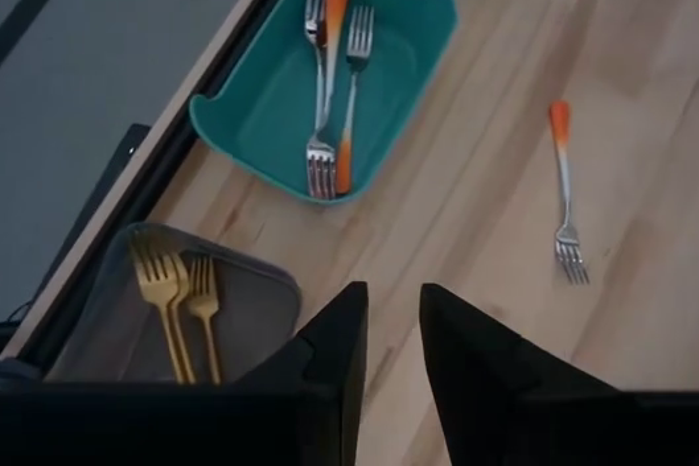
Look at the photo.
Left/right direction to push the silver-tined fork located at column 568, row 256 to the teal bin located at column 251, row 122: left.
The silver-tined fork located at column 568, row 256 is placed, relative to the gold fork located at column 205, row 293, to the right in this shot.
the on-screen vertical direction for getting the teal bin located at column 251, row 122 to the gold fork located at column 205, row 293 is down
